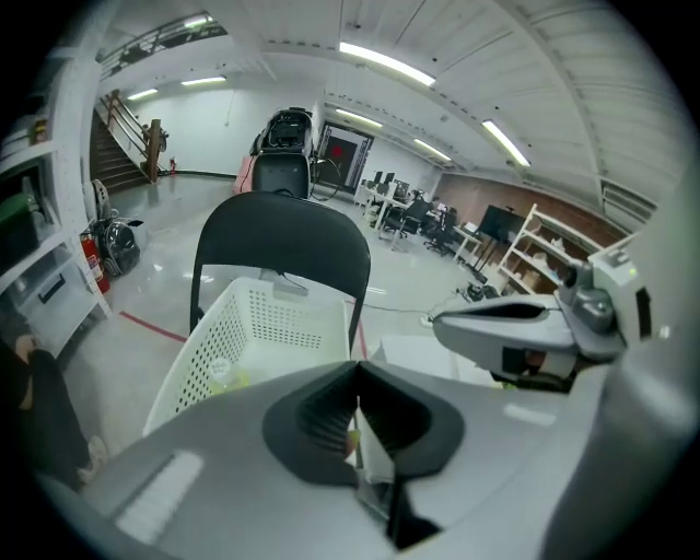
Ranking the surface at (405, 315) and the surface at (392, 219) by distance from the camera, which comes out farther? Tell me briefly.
Looks like the surface at (392, 219).
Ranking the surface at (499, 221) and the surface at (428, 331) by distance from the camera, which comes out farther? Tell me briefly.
Looks like the surface at (499, 221).
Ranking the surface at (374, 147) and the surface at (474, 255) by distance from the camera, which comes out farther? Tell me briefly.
Looks like the surface at (374, 147).
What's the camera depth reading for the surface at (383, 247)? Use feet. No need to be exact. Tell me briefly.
Close to 9 ft.
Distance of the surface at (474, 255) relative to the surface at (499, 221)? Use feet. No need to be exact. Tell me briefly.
I get 4 ft.
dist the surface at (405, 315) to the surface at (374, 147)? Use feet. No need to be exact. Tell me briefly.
It comes to 19 ft.
